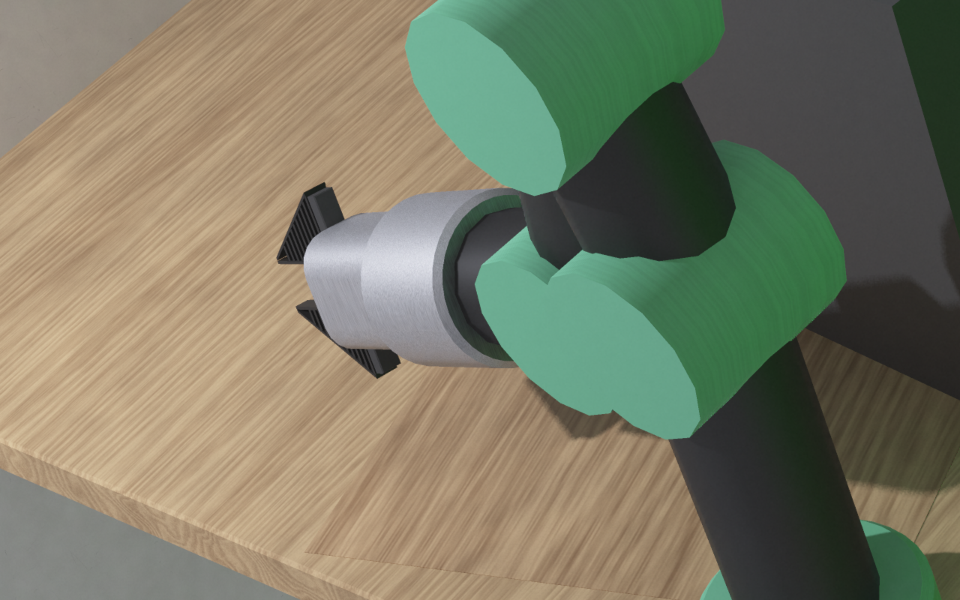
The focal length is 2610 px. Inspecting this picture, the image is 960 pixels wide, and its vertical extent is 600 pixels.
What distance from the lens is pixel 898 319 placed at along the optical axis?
1147mm

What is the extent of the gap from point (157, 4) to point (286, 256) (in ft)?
1.687

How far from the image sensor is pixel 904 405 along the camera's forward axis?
3.799 ft

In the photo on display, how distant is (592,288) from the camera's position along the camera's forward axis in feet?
2.979

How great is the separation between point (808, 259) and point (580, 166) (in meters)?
0.098

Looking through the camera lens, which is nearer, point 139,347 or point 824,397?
point 824,397

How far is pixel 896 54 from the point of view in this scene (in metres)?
1.017

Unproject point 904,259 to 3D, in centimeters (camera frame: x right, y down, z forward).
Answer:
(18.0, -1.7, 111.1)

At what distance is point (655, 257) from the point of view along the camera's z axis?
35.61 inches

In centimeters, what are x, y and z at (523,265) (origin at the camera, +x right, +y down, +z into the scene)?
(1.6, -1.3, 97.7)

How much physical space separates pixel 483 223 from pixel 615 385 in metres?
0.139

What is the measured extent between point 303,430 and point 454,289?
0.259 m

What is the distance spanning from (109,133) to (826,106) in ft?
2.083

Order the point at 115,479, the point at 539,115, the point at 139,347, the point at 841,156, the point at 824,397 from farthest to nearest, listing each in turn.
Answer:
the point at 139,347 > the point at 115,479 > the point at 824,397 > the point at 841,156 > the point at 539,115

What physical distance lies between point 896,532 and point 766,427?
13.0 centimetres

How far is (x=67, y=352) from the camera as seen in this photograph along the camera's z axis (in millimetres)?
1422

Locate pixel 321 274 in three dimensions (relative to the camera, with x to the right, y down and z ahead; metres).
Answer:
(-0.069, -0.011, 1.141)

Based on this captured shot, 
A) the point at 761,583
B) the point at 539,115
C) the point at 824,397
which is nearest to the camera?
the point at 539,115

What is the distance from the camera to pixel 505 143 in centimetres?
88.6

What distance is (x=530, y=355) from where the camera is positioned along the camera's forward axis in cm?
101.8

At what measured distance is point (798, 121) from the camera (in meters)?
1.110

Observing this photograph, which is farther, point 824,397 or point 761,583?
point 824,397

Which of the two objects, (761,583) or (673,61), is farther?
(761,583)
